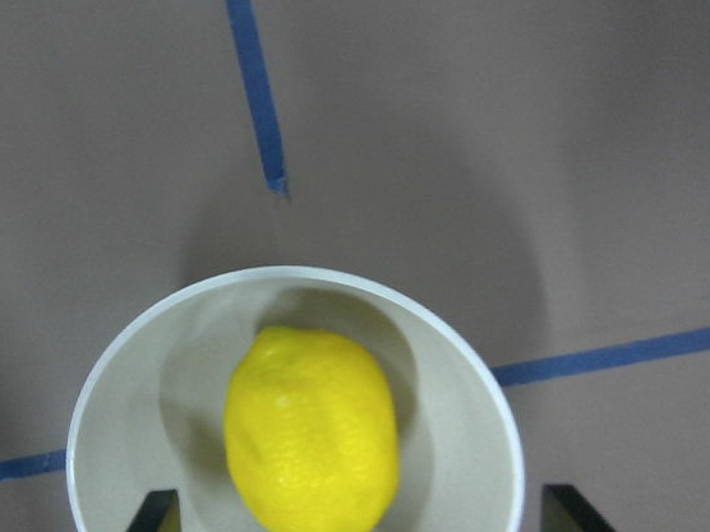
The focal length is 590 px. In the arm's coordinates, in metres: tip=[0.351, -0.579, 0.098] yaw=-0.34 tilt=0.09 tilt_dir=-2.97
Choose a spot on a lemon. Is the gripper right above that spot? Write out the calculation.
Lemon: at (312, 440)
Where the gripper would land: (357, 437)
Offset right in the image ≈ -0.015 m
Offset up in the image ≈ 0.001 m
Image right, in the arm's axes = (cos(yaw), sin(yaw)) = (cos(-0.34), sin(-0.34)) = (0.943, -0.333)
Image up, in the arm's axes = (-sin(yaw), cos(yaw)) = (0.333, 0.943)
Move = offset right × image right + offset up × image up = -0.015 × (0.943, -0.333) + 0.001 × (0.333, 0.943) = (-0.014, 0.006) m
New position = tip + move = (0.351, -0.579) + (-0.014, 0.006) = (0.337, -0.573) m
Length of the move = √((-0.014)² + 0.006²) = 0.015 m
Lined up (within 0.02 m)? 0.015 < 0.02, so yes
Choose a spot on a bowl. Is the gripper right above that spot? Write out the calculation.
Bowl: at (147, 420)
Where the gripper would land: (357, 437)
Offset right in the image ≈ -0.082 m
Offset up in the image ≈ -0.004 m
Image right, in the arm's axes = (cos(yaw), sin(yaw)) = (cos(-0.34), sin(-0.34)) = (0.943, -0.333)
Image up, in the arm's axes = (-sin(yaw), cos(yaw)) = (0.333, 0.943)
Move = offset right × image right + offset up × image up = -0.082 × (0.943, -0.333) + (-0.004) × (0.333, 0.943) = (-0.079, 0.024) m
New position = tip + move = (0.351, -0.579) + (-0.079, 0.024) = (0.272, -0.555) m
Length of the move = √((-0.079)² + 0.024²) = 0.083 m
Lined up (within 0.02 m)? 0.083 ≥ 0.02, so no
